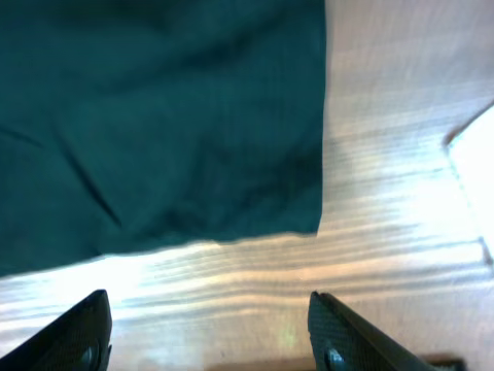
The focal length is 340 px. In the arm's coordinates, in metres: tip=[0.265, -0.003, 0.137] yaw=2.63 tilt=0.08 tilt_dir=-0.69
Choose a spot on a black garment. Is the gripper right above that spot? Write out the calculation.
Black garment: at (107, 122)
Where the gripper would land: (234, 148)
Gap right in the image: about -0.089 m
Gap up in the image: about 0.016 m
Image right, in the arm's axes = (cos(yaw), sin(yaw)) = (cos(2.63), sin(2.63)) = (-0.872, 0.490)
Image up, in the arm's axes = (-sin(yaw), cos(yaw)) = (-0.490, -0.872)
Move = gap right * image right + gap up * image up = -0.089 * (-0.872, 0.490) + 0.016 * (-0.490, -0.872) = (0.070, -0.058) m
Goal = tip + move = (0.265, -0.003) + (0.070, -0.058) = (0.335, -0.061) m
Length of the move = sqrt(0.070^2 + (-0.058)^2) = 0.091 m
Lined up (within 0.02 m)? 0.091 >= 0.02, so no
